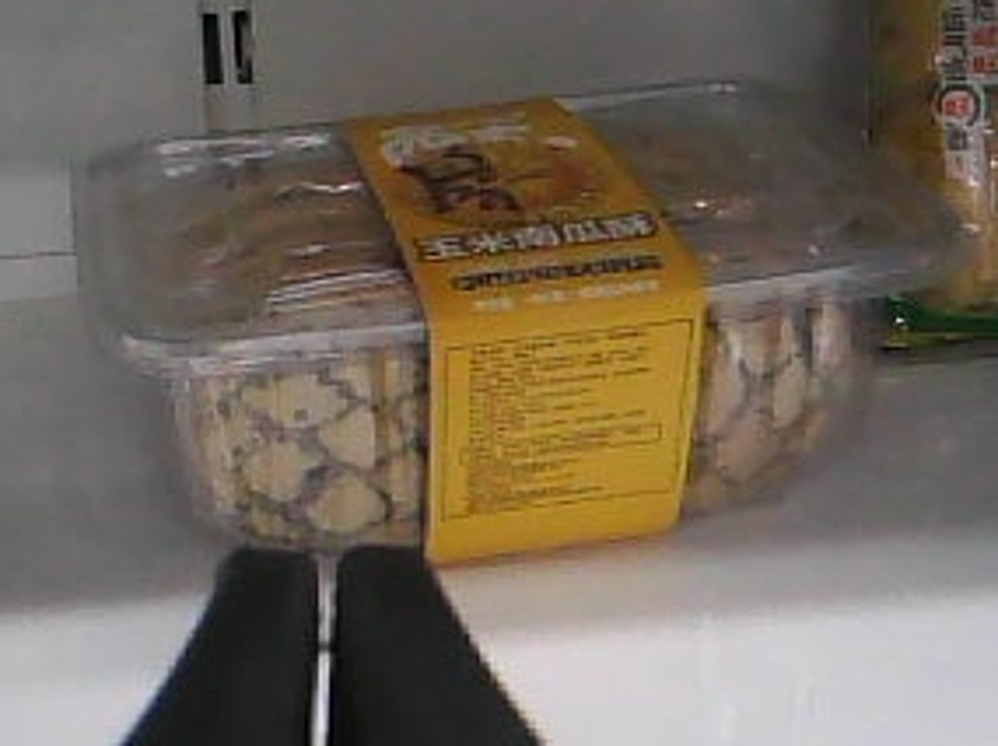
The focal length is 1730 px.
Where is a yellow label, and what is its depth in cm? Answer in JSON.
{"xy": [558, 281], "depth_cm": 45.0}
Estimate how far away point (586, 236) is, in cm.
47.1
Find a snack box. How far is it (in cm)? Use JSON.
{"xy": [239, 260], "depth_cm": 48.9}
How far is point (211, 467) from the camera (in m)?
0.477
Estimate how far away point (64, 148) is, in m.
0.652
